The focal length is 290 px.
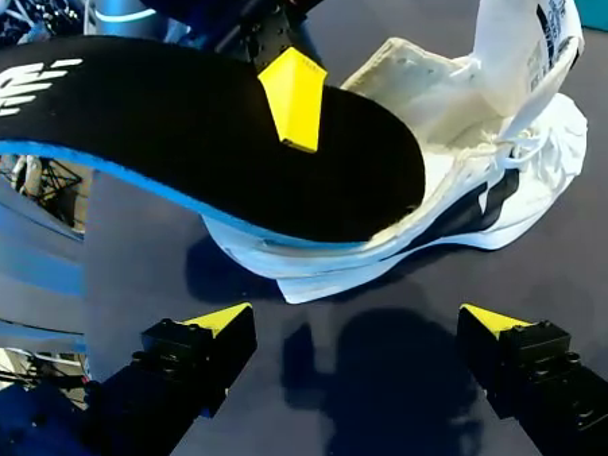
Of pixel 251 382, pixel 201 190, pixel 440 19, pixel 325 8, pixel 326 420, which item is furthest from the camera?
pixel 325 8

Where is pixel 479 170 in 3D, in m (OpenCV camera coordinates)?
(0.070, -0.023, 0.097)

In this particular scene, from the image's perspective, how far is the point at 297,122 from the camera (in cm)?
10.3

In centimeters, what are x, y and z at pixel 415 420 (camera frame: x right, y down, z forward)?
(7.1, 14.1, 15.8)

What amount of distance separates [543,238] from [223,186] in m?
0.227

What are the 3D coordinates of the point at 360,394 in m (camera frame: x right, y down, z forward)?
(0.035, 0.120, 0.175)

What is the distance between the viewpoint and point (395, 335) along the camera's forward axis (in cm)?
18.1

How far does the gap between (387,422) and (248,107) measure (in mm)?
211

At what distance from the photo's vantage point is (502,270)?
6.69 inches

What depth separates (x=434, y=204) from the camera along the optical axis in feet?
0.345

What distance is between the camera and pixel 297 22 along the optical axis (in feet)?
0.383

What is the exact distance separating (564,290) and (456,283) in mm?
97

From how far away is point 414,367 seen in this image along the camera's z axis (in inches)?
6.70

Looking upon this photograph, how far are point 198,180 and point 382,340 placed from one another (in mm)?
161

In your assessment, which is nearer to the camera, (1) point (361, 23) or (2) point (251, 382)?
(2) point (251, 382)

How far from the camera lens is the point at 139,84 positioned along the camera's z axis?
73 mm

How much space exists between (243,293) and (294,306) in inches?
1.72

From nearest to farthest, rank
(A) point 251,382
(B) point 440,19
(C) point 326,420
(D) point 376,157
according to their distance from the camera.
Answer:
1. (D) point 376,157
2. (C) point 326,420
3. (A) point 251,382
4. (B) point 440,19

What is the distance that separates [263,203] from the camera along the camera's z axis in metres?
0.095

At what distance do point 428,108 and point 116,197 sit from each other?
345mm

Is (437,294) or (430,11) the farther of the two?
(430,11)

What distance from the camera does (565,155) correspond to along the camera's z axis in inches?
4.35

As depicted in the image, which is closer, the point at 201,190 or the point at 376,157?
the point at 201,190
